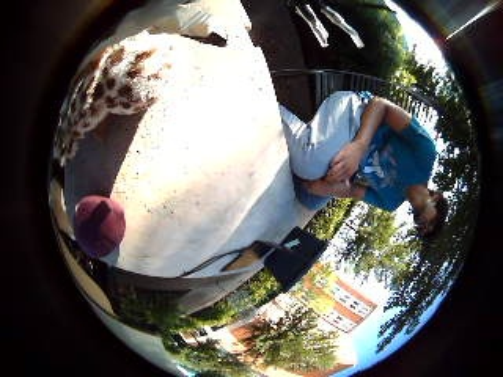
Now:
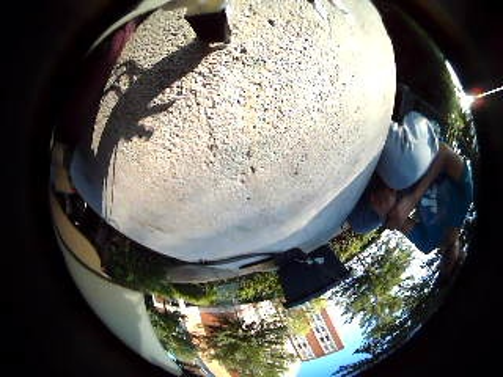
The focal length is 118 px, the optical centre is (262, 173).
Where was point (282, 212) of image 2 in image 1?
[210, 224]
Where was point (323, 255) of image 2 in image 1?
[295, 237]
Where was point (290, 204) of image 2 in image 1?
[211, 218]
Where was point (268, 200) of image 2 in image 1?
[193, 221]
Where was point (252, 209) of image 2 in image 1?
[187, 229]
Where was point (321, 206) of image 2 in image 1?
[244, 209]
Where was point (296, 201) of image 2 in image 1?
[214, 215]
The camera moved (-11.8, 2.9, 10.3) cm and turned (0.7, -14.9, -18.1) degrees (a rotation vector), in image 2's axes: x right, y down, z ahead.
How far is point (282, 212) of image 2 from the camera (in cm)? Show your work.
In image 1: (210, 224)
Lens distortion: too large to triangulate
Depth ~ 18.0 cm
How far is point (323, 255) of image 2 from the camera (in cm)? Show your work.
In image 1: (295, 237)
Lens distortion: too large to triangulate
Depth ~ 66.9 cm
